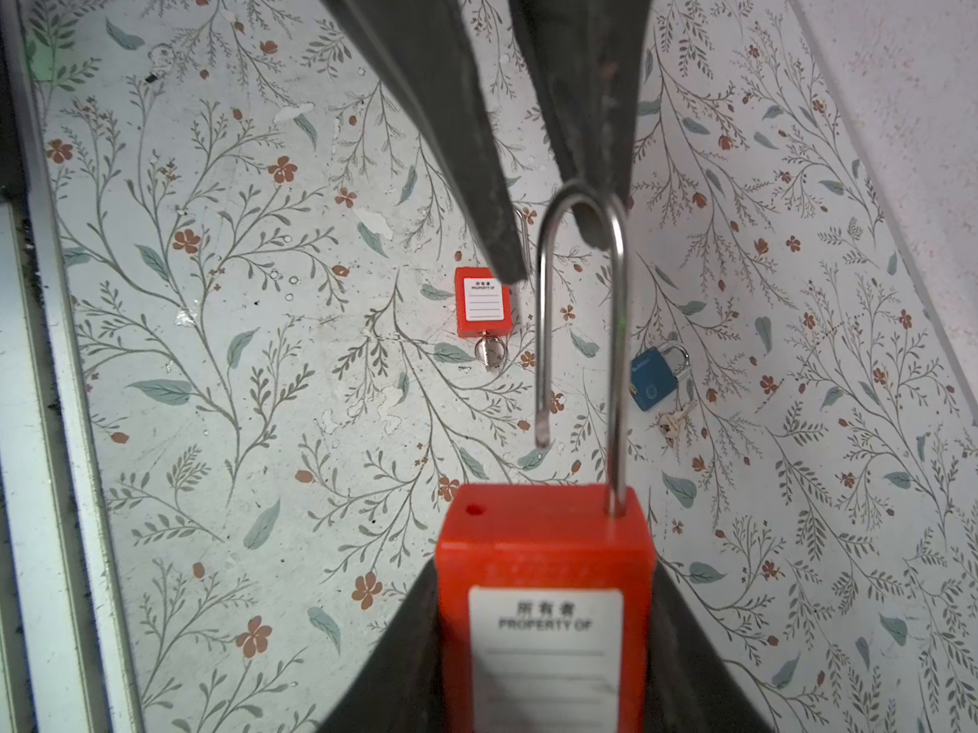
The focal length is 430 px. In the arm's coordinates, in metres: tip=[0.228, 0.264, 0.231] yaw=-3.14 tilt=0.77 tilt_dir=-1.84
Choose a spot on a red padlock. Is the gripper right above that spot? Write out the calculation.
Red padlock: pixel (544, 550)
Where the gripper would land: (540, 583)
Error right in the image ≈ -0.006 m
Error up in the image ≈ 0.010 m
Image right, in the arm's axes = (cos(yaw), sin(yaw)) = (cos(-3.14), sin(-3.14)) = (-1.000, -0.002)
Image up, in the arm's axes = (-sin(yaw), cos(yaw)) = (0.002, -1.000)
Move = error right × image right + error up × image up = -0.006 × (-1.000, -0.002) + 0.010 × (0.002, -1.000) = (0.006, -0.010) m
Target = tip + move = (0.228, 0.264) + (0.006, -0.010) = (0.234, 0.254) m
Distance to move = √(0.006² + (-0.010)²) = 0.012 m
Lined up (within 0.02 m)? 0.012 < 0.02, so yes
